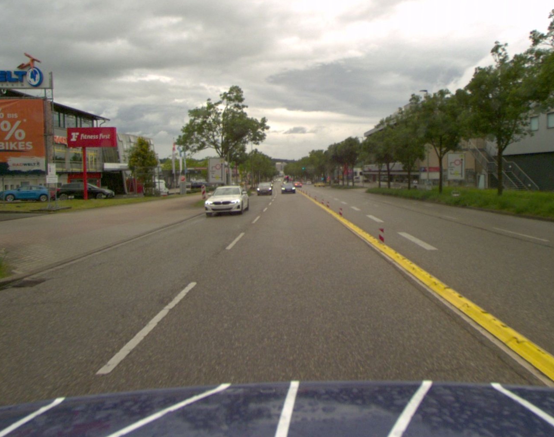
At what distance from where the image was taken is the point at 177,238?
1258 centimetres

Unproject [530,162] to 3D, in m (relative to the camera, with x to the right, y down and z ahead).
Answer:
(26.71, -5.91, 39.45)

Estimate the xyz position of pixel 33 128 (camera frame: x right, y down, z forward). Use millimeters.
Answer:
(-12133, -4577, 19970)

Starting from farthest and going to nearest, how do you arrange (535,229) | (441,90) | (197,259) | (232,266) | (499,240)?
(441,90) > (535,229) > (499,240) > (197,259) > (232,266)

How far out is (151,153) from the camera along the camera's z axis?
37.6 m

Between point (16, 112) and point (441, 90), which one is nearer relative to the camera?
point (16, 112)

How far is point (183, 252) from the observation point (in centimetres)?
1003

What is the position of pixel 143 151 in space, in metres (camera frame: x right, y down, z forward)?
(-12.31, -6.39, 36.76)

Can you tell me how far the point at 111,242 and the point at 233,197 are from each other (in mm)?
8648

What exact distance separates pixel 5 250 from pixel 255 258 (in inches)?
257

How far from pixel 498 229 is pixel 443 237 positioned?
323 centimetres

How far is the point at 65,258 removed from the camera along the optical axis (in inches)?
381

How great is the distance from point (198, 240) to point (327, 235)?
3824 millimetres

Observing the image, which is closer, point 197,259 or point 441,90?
point 197,259

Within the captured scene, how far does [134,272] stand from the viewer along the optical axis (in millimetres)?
7991

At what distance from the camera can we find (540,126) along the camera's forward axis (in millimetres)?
37436

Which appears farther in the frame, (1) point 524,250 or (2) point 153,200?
(2) point 153,200

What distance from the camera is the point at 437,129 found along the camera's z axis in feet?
97.5

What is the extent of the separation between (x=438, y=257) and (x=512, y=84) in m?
15.2

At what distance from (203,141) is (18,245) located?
24.1 m

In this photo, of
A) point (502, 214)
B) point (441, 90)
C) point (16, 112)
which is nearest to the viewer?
point (502, 214)

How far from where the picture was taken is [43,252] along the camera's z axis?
1022 cm

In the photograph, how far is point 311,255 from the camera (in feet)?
29.5
